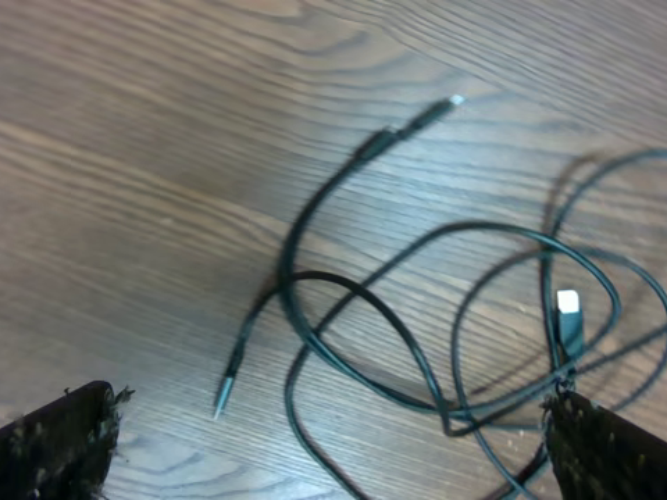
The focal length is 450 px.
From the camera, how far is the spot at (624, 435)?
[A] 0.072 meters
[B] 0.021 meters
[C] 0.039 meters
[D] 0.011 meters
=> A
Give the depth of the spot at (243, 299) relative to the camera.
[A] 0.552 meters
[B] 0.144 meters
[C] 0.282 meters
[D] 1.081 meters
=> C
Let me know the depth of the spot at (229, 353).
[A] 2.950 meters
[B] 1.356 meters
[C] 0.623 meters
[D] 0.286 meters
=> D
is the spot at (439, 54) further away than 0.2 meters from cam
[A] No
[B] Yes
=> B
